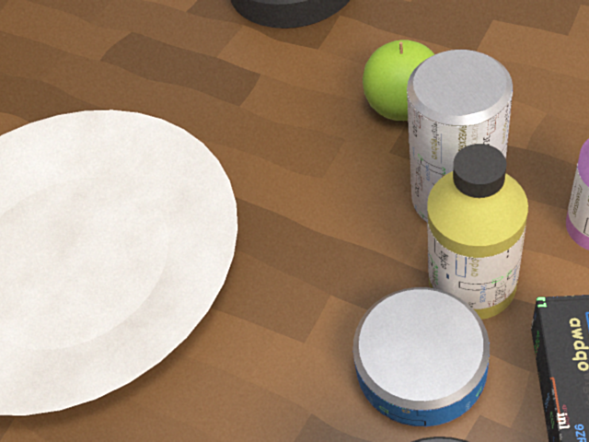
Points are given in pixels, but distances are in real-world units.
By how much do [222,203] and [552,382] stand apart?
27.0cm

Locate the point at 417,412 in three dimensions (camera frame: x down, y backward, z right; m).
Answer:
(0.115, -0.497, 0.074)

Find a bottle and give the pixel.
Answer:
(477, 230)

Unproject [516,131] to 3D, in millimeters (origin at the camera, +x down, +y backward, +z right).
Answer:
(-70, -647, 174)

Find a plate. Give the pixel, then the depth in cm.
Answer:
(75,259), 62.9 cm

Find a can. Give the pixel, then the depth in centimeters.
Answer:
[421,356], 50.9 centimeters

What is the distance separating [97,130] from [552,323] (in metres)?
0.39

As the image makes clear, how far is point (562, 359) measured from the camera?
48.6 cm

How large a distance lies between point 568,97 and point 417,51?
5.21 inches

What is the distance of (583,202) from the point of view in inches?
21.43

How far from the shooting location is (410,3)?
75.0 cm

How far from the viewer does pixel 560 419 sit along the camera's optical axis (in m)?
0.47

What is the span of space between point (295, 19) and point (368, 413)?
371mm

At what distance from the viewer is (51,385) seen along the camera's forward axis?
0.56 m

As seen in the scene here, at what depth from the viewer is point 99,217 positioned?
64.9 cm

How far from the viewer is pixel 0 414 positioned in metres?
0.54

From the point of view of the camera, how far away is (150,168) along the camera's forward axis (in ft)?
2.18
